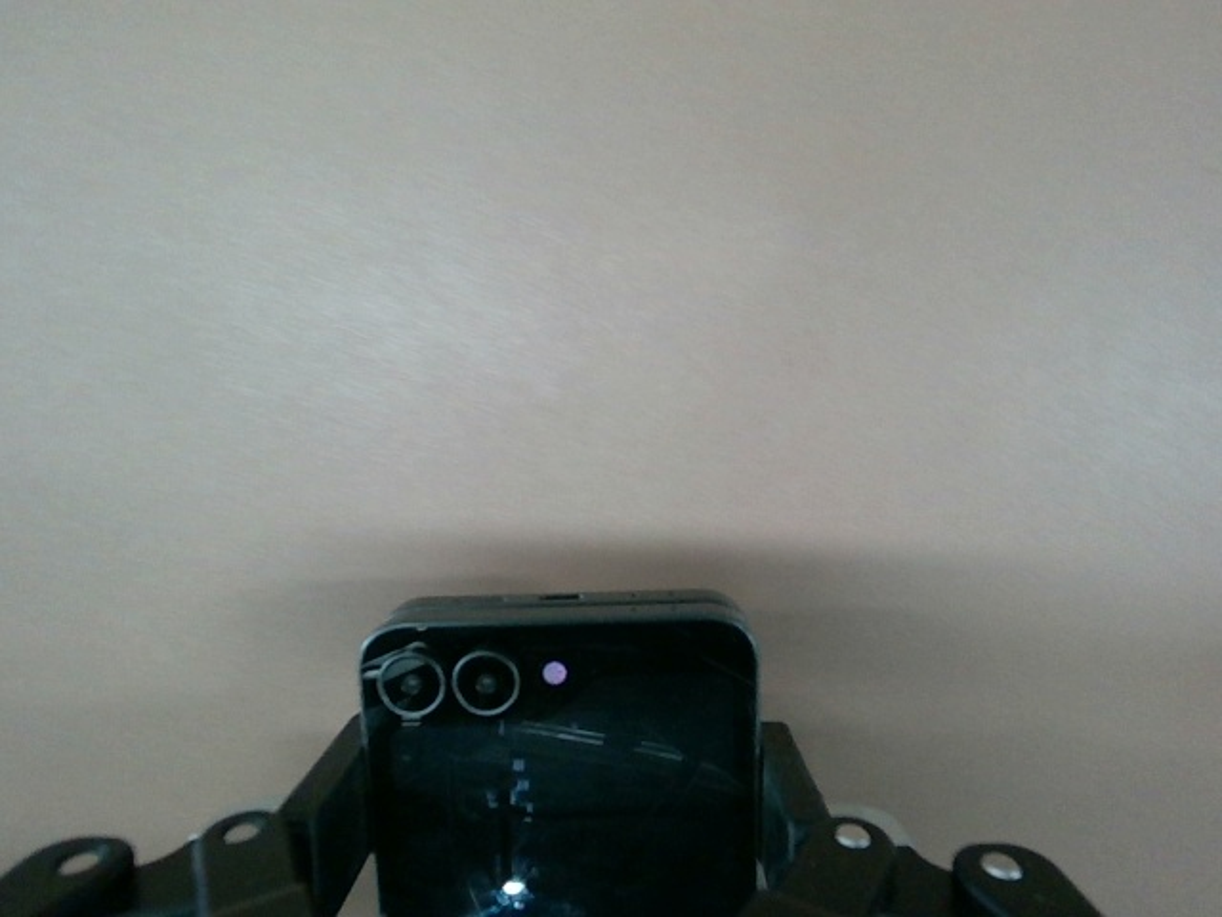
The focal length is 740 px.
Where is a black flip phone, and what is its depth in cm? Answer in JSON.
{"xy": [562, 744], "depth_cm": 12.8}
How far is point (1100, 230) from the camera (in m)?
0.195
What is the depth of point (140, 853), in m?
0.184
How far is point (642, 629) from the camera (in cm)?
12.8
